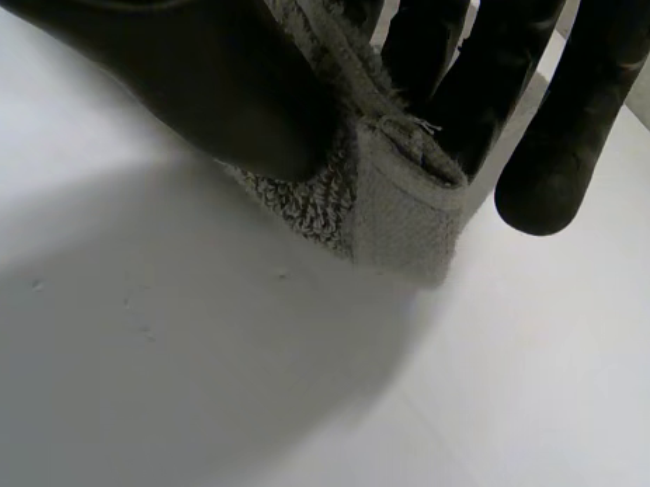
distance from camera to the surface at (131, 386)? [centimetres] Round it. 13 cm
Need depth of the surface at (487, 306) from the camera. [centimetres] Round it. 23 cm
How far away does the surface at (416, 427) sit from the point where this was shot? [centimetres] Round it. 17 cm
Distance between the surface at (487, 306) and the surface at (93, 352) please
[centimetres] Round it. 15 cm
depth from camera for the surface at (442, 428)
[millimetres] 178 mm
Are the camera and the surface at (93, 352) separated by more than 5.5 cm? yes
